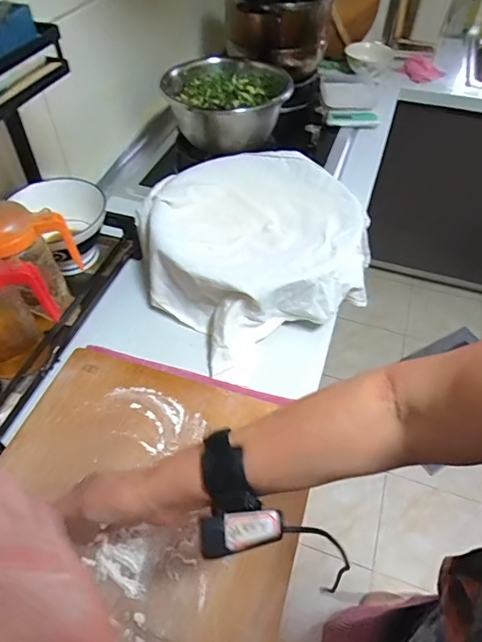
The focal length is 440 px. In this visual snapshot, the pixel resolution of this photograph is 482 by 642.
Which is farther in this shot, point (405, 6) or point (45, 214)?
point (405, 6)

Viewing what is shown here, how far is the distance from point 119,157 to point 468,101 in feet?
3.59

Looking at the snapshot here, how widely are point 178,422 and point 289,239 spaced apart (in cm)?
35.7

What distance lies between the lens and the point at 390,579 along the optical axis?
1260mm

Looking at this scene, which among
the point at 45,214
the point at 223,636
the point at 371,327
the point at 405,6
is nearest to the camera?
the point at 223,636

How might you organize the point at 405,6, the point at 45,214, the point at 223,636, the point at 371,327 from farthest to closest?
the point at 371,327 → the point at 405,6 → the point at 45,214 → the point at 223,636

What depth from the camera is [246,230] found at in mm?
775

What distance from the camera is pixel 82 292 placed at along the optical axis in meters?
0.73

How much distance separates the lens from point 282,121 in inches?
43.81

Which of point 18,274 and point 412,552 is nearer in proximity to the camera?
point 18,274

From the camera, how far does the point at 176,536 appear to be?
0.52 metres

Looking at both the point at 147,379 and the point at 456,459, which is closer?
the point at 456,459

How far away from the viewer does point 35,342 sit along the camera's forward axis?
0.62 metres

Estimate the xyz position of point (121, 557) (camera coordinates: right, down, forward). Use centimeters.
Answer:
(-13.7, 27.1, 50.2)

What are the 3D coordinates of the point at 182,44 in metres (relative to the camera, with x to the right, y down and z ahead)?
(-0.159, -0.746, 1.182)

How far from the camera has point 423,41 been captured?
1.53 metres

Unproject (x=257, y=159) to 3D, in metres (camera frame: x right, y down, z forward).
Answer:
(0.033, -0.314, 0.849)

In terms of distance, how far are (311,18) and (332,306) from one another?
783 millimetres

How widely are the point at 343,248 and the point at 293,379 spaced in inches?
10.53

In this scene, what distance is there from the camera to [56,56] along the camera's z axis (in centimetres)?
57.7

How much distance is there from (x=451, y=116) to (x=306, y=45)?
0.67 metres

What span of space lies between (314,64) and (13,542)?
4.172 ft

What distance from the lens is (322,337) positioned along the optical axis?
0.74m
